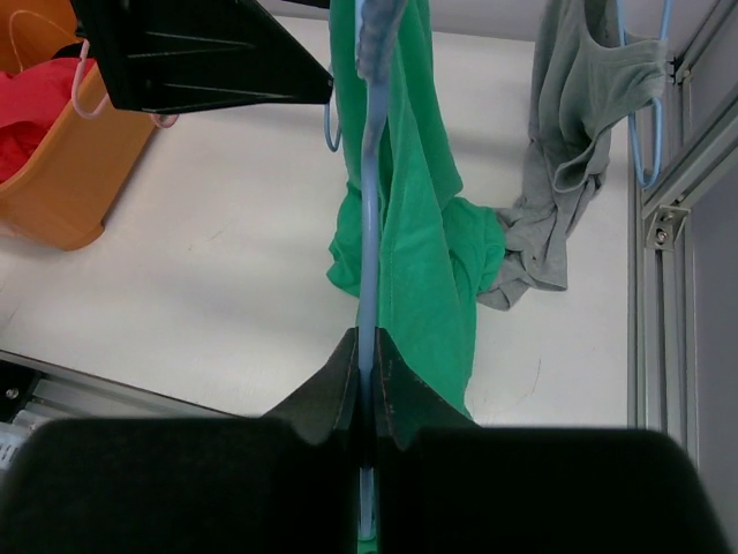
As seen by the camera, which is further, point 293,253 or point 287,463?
point 293,253

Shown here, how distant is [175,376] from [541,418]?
1.485 feet

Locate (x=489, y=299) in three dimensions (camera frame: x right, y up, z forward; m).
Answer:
(0.153, -0.021, 0.578)

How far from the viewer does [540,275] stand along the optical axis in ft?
1.864

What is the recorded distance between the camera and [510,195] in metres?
0.642

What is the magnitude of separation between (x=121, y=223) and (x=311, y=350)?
1.203 feet

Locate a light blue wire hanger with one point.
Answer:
[369,221]

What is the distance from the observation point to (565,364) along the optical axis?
541 millimetres

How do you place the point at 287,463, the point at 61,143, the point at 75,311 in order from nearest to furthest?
the point at 287,463 < the point at 61,143 < the point at 75,311

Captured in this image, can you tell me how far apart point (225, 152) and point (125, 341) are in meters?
0.324

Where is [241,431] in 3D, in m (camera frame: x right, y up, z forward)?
(-0.010, -0.011, 0.034)

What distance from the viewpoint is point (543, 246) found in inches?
22.70

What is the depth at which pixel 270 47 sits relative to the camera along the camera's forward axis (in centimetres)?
17.6

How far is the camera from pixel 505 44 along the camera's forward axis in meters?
0.764

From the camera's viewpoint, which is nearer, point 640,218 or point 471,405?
point 471,405

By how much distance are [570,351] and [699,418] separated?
14.5 cm

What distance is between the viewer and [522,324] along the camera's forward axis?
56.5 cm

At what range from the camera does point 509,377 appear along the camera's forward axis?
0.540 meters
